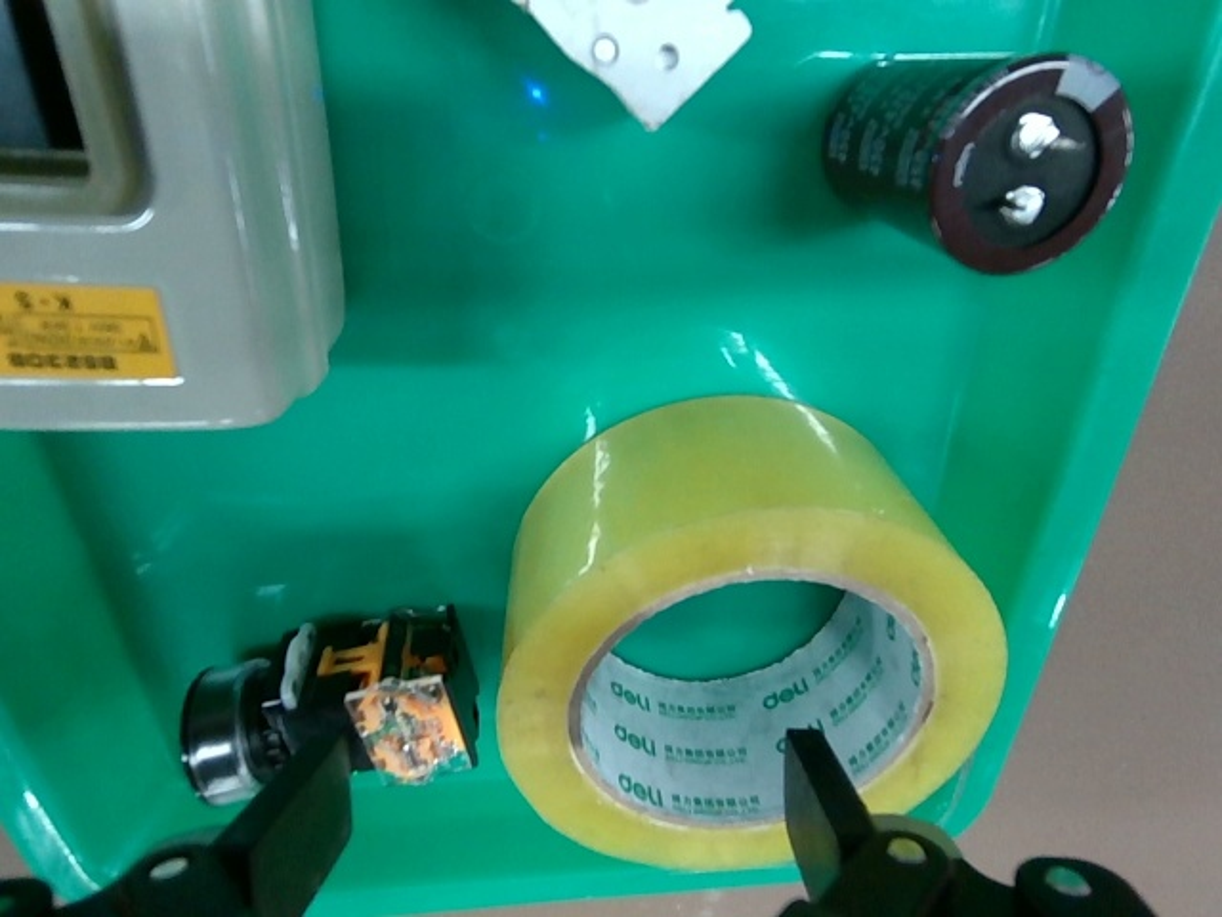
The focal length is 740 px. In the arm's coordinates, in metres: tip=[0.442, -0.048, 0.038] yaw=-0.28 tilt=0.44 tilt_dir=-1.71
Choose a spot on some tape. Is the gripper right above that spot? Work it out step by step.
Tape: at (707, 495)
Where the gripper would land: (570, 746)
Gap right in the image ≈ 0.030 m
Gap up in the image ≈ 0.059 m
Image right, in the arm's axes = (cos(yaw), sin(yaw)) = (cos(-0.28), sin(-0.28)) = (0.961, -0.276)
Image up, in the arm's axes = (-sin(yaw), cos(yaw)) = (0.276, 0.961)
Move = gap right * image right + gap up * image up = 0.030 * (0.961, -0.276) + 0.059 * (0.276, 0.961) = (0.045, 0.048) m
Goal = tip + move = (0.442, -0.048) + (0.045, 0.048) = (0.487, 0.000) m
Length of the move = sqrt(0.045^2 + 0.048^2) = 0.066 m
Lined up (within 0.02 m)? 0.066 >= 0.02, so no
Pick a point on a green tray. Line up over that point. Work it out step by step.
Green tray: at (566, 268)
Where the gripper would land: (570, 746)
Gap right in the image ≈ 0.005 m
Gap up in the image ≈ 0.095 m
Image right, in the arm's axes = (cos(yaw), sin(yaw)) = (cos(-0.28), sin(-0.28)) = (0.961, -0.276)
Image up, in the arm's axes = (-sin(yaw), cos(yaw)) = (0.276, 0.961)
Move = gap right * image right + gap up * image up = 0.005 * (0.961, -0.276) + 0.095 * (0.276, 0.961) = (0.031, 0.090) m
Goal = tip + move = (0.442, -0.048) + (0.031, 0.090) = (0.473, 0.042) m
Length of the move = sqrt(0.031^2 + 0.090^2) = 0.095 m
Lined up already (within 0.02 m)? 0.095 >= 0.02, so no
